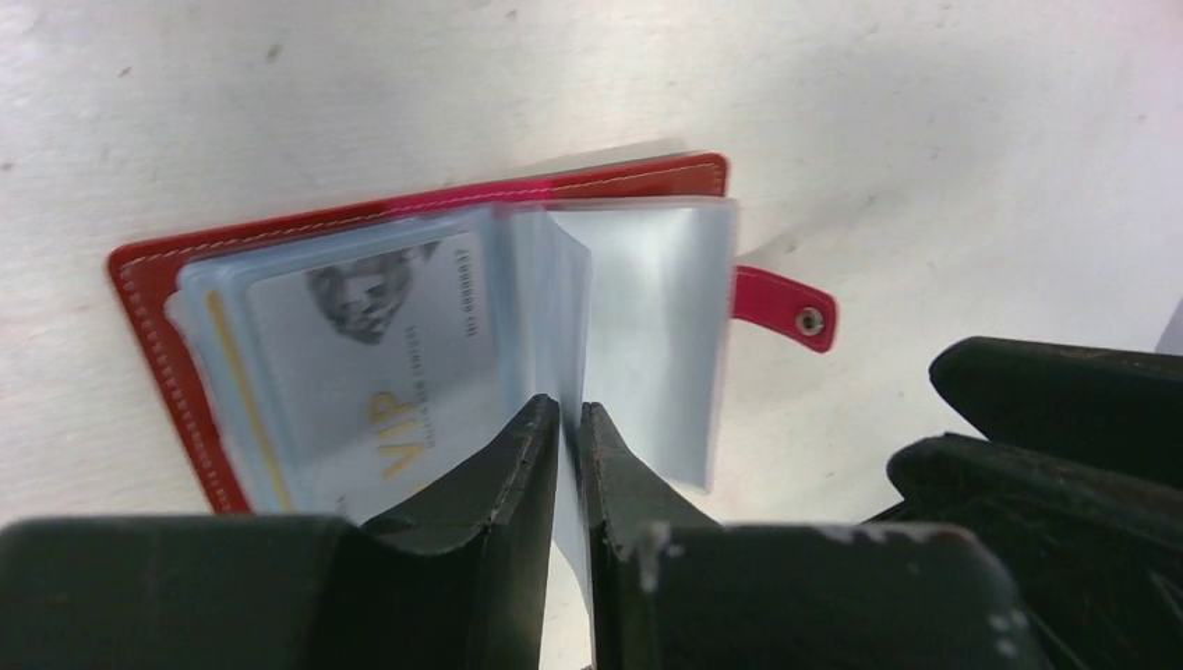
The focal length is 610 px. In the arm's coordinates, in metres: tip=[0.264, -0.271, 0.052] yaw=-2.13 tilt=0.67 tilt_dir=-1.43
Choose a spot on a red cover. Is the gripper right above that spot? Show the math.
Red cover: pixel (145, 264)
Where the gripper would land: (512, 356)
Error right in the image ≈ -0.079 m
Error up in the image ≈ 0.039 m
Image right, in the arm's axes = (cos(yaw), sin(yaw)) = (cos(-2.13), sin(-2.13)) = (-0.531, -0.848)
Image up, in the arm's axes = (-sin(yaw), cos(yaw)) = (0.848, -0.531)
Move = error right * image right + error up * image up = -0.079 * (-0.531, -0.848) + 0.039 * (0.848, -0.531) = (0.075, 0.046) m
Goal = tip + move = (0.264, -0.271) + (0.075, 0.046) = (0.339, -0.225) m
Length of the move = sqrt(0.075^2 + 0.046^2) = 0.088 m
Lined up (within 0.02 m)? 0.088 >= 0.02, so no
